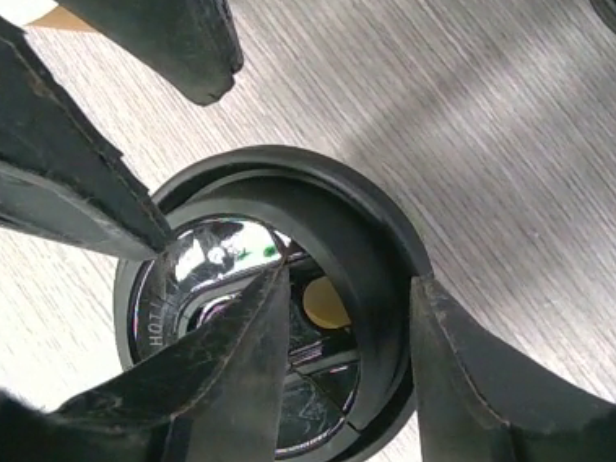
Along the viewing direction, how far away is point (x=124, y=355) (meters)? 0.178m.
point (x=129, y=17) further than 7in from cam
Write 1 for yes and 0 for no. 0
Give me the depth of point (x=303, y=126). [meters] It's 0.275m away.
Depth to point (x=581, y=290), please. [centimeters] Around 24.5cm.
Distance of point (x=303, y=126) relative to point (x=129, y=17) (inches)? ~6.1in
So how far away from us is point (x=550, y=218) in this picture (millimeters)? It's about 246mm away.
